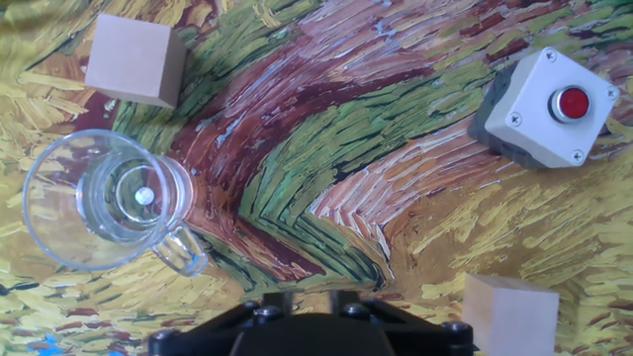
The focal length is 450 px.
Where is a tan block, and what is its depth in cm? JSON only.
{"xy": [139, 50], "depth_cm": 36.0}
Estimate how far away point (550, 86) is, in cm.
36.3
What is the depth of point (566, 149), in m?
0.365
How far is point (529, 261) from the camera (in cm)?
44.5
